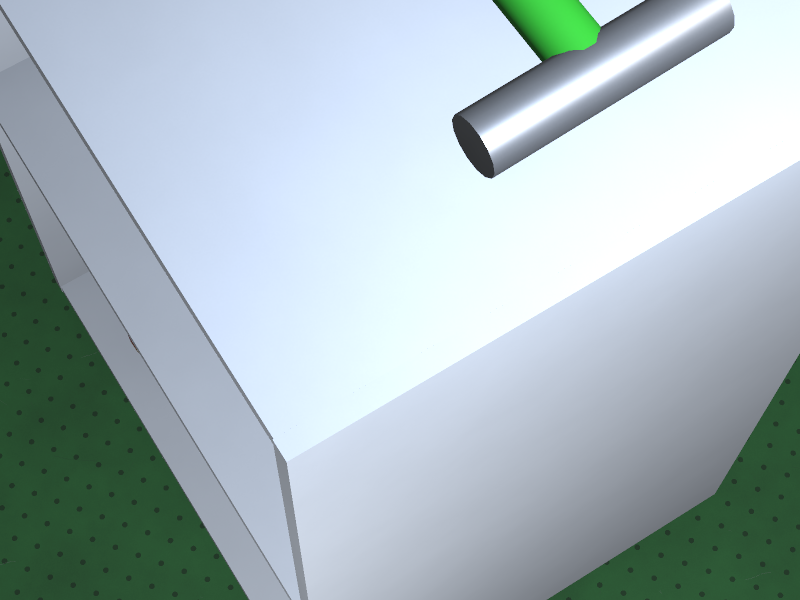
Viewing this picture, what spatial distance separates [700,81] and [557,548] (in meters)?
0.44

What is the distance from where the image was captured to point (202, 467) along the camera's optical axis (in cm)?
122.2

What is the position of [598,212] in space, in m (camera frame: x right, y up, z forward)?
(0.073, 0.032, 0.659)

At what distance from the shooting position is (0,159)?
4.333 feet

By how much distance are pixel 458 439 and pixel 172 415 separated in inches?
21.35

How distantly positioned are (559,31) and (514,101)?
1.38 inches

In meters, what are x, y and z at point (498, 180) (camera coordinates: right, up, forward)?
(0.036, 0.044, 0.663)

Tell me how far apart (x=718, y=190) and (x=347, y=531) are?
0.21 metres

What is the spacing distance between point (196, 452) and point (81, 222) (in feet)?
0.96

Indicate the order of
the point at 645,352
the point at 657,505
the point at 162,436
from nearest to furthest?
the point at 645,352 → the point at 657,505 → the point at 162,436

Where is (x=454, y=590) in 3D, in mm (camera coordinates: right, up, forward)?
(30, -160, 988)

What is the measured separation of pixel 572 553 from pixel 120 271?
33.9cm

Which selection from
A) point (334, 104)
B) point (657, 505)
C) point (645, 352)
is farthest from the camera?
point (657, 505)

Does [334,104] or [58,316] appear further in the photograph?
[58,316]

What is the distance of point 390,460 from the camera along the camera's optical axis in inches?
27.30

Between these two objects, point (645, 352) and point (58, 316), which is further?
point (58, 316)

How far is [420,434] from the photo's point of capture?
0.69m

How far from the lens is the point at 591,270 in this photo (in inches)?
25.56

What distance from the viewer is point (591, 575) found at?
47.46 inches

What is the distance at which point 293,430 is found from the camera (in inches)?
24.59

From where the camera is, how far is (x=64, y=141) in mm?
992

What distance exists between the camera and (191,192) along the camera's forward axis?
66.0cm

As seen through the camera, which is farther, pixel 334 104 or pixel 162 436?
pixel 162 436
